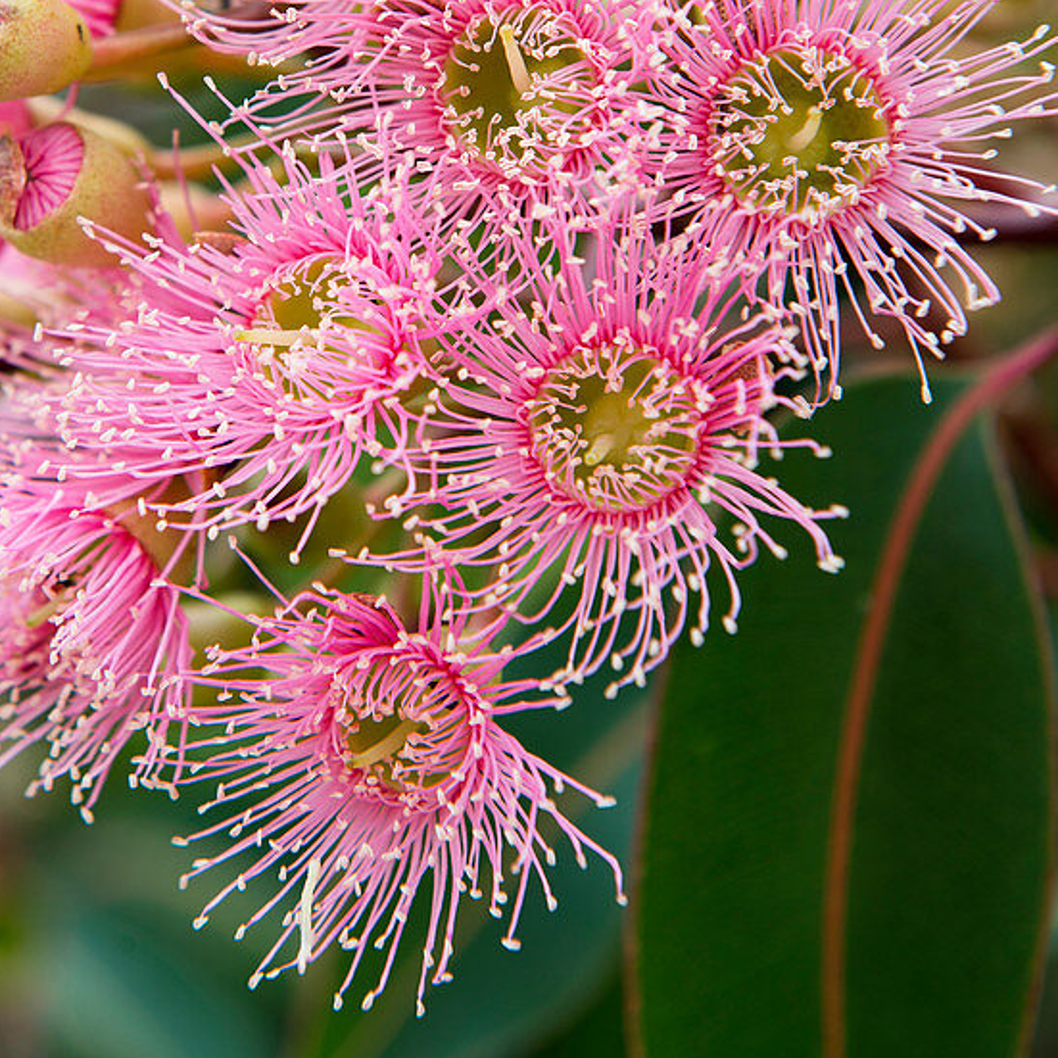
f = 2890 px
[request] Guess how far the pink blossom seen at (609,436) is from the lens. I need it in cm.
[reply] 19.3 cm
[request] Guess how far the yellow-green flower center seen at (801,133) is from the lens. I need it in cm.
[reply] 19.1 cm
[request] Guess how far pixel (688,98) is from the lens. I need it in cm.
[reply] 19.1 cm
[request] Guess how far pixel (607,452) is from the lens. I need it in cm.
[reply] 19.3 cm
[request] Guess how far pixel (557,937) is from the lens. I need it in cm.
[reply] 27.0 cm
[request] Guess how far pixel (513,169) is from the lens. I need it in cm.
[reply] 18.8 cm
